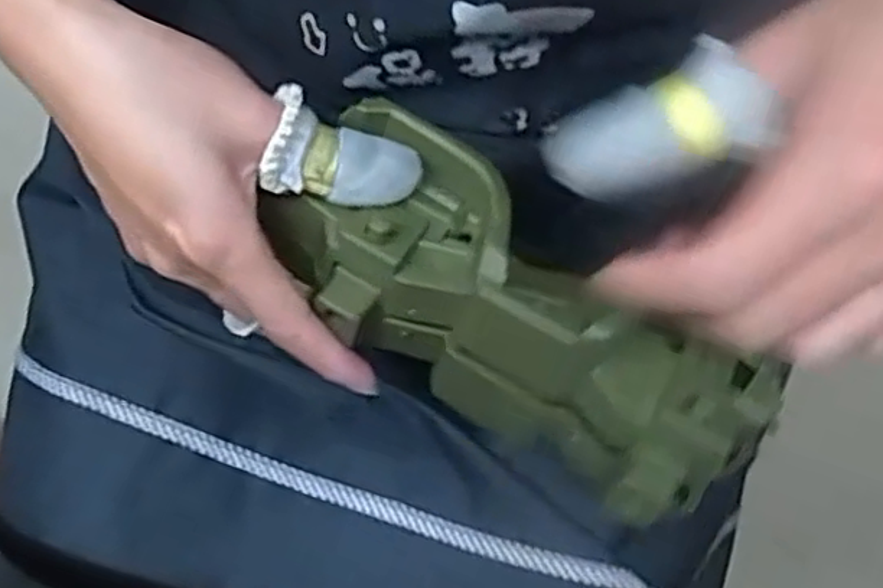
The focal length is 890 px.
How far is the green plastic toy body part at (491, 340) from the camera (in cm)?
29.6
